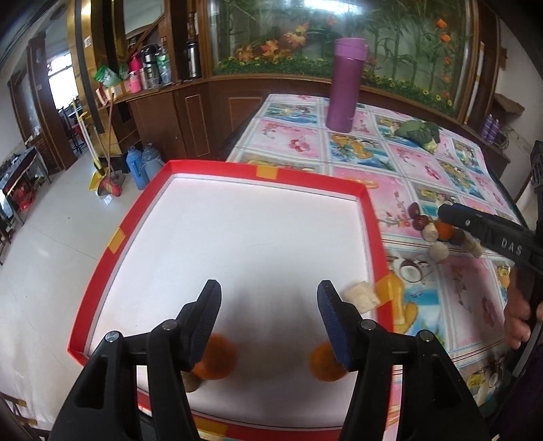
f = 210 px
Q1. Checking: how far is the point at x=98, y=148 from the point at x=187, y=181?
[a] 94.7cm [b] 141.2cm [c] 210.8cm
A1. c

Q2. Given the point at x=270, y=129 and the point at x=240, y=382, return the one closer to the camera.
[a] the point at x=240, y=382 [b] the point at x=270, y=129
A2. a

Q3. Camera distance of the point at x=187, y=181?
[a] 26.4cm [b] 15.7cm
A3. a

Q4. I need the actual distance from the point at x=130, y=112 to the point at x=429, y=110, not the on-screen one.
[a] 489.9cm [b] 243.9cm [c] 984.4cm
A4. b

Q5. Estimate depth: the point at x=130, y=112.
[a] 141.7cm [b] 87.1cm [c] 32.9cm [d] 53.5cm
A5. a

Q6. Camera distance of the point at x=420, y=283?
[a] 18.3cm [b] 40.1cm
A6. a

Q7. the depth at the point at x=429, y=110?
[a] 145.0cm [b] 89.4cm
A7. b

